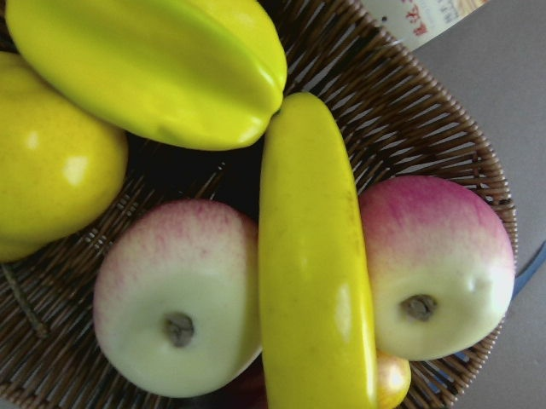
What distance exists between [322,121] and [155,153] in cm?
8.7

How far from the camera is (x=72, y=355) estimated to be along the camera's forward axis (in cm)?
19.4

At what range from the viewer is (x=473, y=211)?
0.527ft

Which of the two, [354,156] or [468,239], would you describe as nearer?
[468,239]

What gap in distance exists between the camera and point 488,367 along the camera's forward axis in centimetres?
26.9

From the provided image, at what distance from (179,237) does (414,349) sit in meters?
0.103

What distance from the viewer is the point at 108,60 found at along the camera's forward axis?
5.12 inches

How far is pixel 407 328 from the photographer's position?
156mm

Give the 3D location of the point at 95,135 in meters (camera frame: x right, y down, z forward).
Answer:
(-0.064, -0.024, 0.141)

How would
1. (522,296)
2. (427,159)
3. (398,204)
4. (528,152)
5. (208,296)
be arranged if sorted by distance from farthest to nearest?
(522,296), (528,152), (427,159), (398,204), (208,296)

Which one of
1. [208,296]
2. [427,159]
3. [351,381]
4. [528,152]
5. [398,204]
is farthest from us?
[528,152]

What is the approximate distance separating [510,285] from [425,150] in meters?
0.074

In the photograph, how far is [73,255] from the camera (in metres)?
0.201

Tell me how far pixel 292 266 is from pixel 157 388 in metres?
0.072

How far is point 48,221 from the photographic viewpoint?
137mm

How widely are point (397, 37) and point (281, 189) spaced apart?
11.7 centimetres

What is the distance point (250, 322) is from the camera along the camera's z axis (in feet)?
0.483

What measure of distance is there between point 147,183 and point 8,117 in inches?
3.03

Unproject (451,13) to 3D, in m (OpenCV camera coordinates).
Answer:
(0.092, -0.098, 0.203)

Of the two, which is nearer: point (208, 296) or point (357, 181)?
point (208, 296)

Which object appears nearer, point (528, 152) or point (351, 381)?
point (351, 381)

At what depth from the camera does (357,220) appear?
0.475 feet

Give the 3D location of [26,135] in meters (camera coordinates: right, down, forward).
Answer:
(-0.080, -0.022, 0.127)
